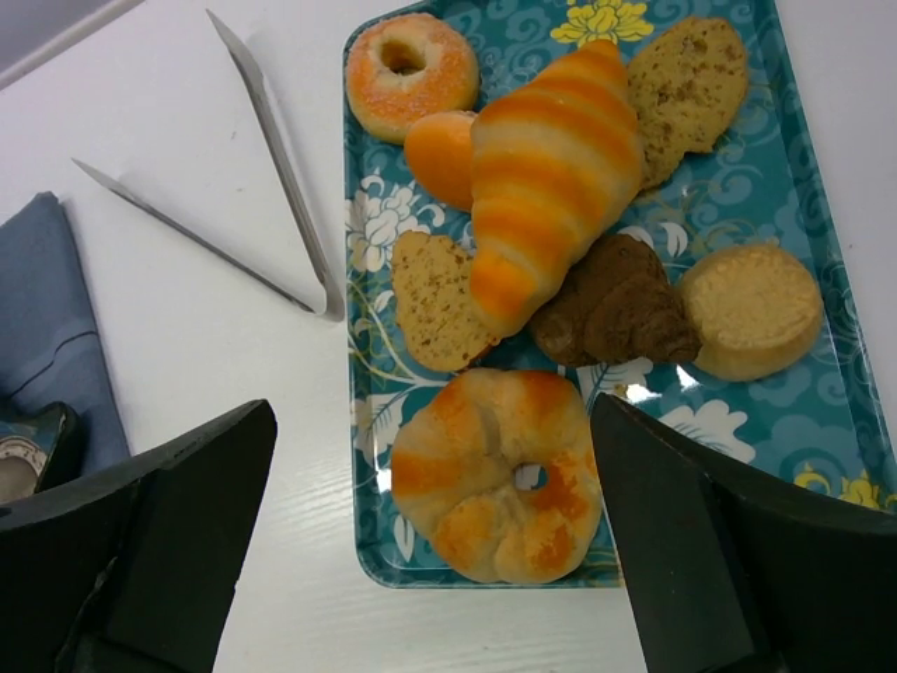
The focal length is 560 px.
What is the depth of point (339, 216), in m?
0.38
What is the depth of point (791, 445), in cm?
26.1
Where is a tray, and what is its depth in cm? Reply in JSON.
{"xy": [808, 424], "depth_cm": 26.1}
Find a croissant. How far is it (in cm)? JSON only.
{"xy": [558, 157], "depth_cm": 23.7}
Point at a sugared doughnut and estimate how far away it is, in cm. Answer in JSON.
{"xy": [412, 69], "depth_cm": 35.8}
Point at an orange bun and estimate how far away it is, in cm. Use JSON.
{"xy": [437, 140], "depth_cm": 30.5}
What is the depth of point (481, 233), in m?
0.25
